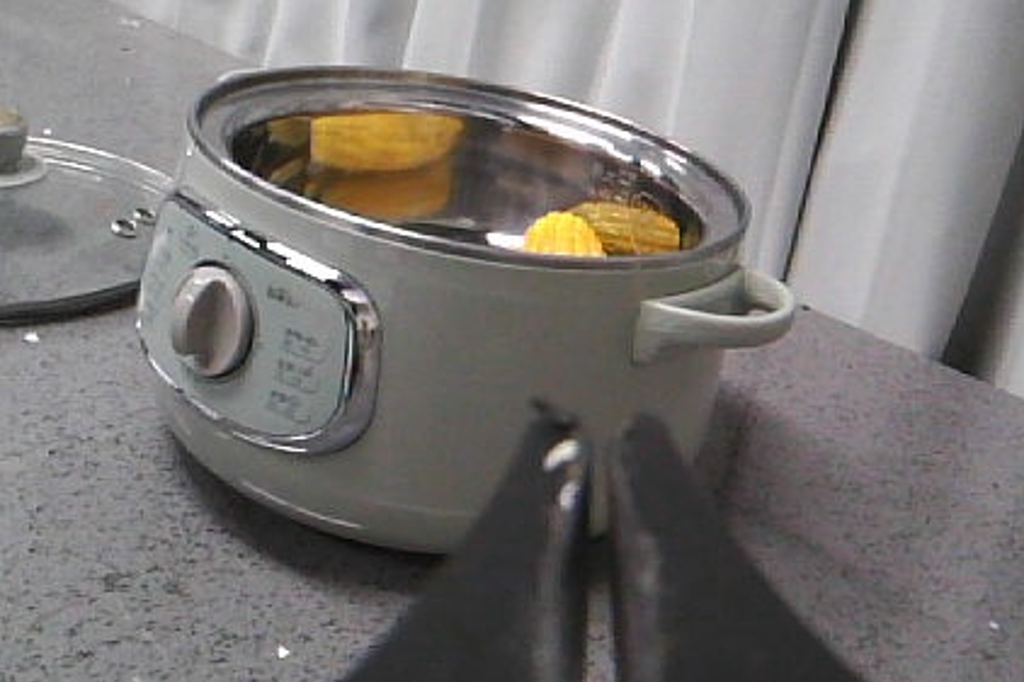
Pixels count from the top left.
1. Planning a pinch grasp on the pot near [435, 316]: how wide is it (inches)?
8.9
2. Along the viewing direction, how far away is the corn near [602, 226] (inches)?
22.9
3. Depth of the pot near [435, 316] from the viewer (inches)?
16.0
